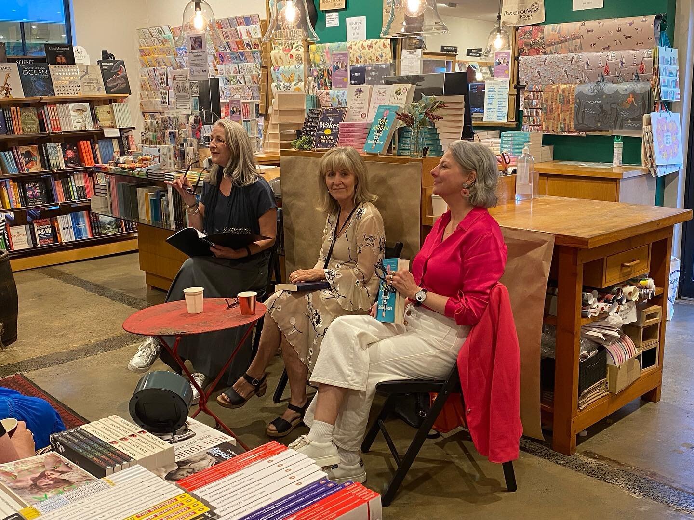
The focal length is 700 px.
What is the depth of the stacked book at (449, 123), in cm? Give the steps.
Edges: (444, 95), (445, 150)
Physical size: about 28.1 cm
Size in pixels = sqrt((445 - 444)^2 + (150 - 95)^2) = 55 px
Depth = focal length * physical size / size in pixels = 700 * 28.1 / 55 = 357.6 cm
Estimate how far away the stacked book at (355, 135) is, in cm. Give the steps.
Edges: (338, 131), (369, 131)
Physical size: about 17.2 cm
Size in pixels = 369 - 338 = 31 px
Depth = focal length * physical size / size in pixels = 700 * 17.2 / 31 = 388.4 cm
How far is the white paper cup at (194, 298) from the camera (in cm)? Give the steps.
Edges: (193, 287), (193, 314)
Physical size: about 11.9 cm
Size in pixels = 314 - 287 = 27 px
Depth = focal length * physical size / size in pixels = 700 * 11.9 / 27 = 308.5 cm
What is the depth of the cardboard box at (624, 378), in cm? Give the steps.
Edges: (637, 357), (610, 392)
Physical size: about 21.2 cm
Size in pixels = sqrt((637 - 610)^2 + (392 - 357)^2) = 44 px
Depth = focal length * physical size / size in pixels = 700 * 21.2 / 44 = 337.3 cm
